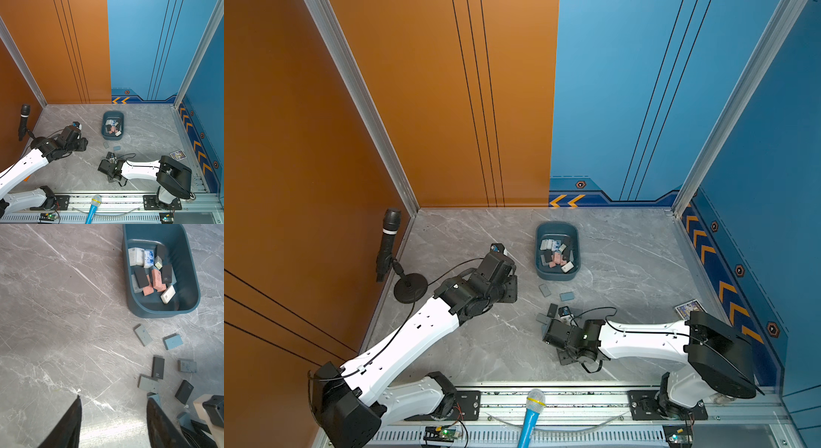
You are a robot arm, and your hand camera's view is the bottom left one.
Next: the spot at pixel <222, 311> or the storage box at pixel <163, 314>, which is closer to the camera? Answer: storage box at pixel <163, 314>
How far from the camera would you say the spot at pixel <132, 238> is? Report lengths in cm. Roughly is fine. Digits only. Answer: 34
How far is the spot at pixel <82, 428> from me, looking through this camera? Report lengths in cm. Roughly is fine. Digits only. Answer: 25
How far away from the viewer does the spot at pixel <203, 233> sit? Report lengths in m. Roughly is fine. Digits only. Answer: 0.41
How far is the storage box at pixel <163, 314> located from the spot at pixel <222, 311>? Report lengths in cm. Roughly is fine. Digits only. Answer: 24
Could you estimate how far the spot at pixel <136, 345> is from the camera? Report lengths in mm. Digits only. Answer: 299
